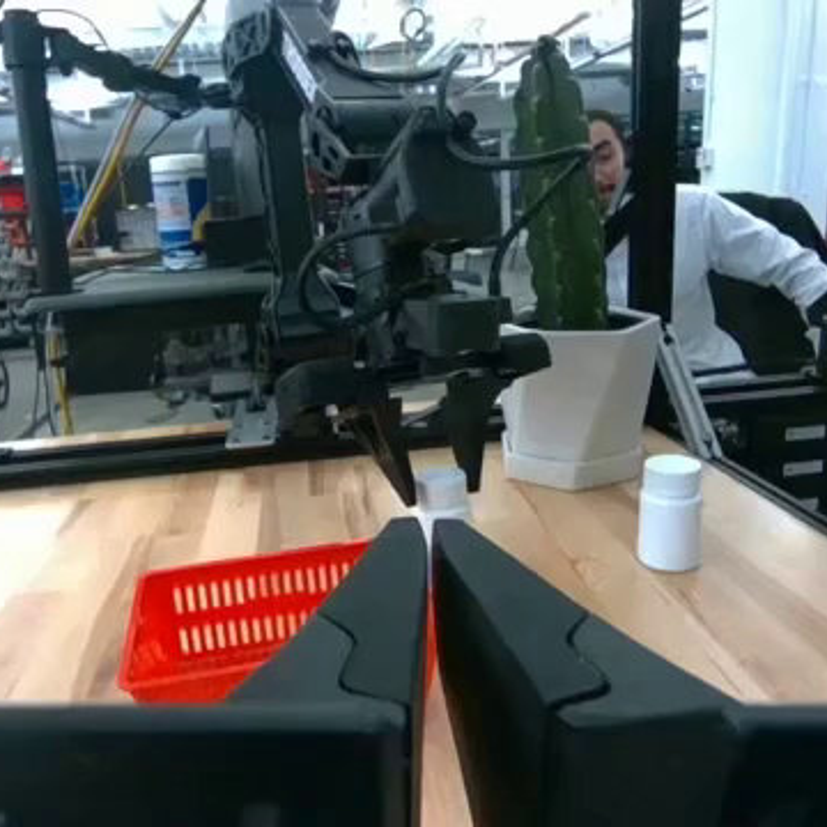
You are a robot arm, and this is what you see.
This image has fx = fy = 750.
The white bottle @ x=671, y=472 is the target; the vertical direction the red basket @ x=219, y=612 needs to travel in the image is up.
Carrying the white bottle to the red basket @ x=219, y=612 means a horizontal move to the left in the frame.
